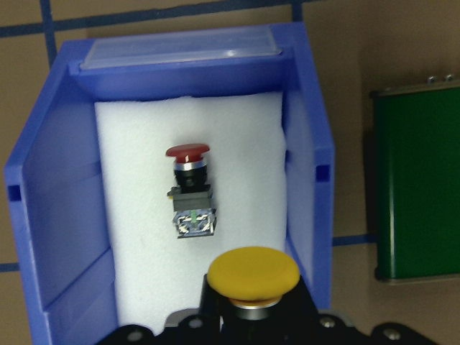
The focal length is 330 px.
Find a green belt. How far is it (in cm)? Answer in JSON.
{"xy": [417, 180], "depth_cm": 27.6}
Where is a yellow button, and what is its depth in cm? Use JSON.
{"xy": [254, 272], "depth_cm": 13.7}
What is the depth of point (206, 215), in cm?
29.5
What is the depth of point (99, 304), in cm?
30.7
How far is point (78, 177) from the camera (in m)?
0.28
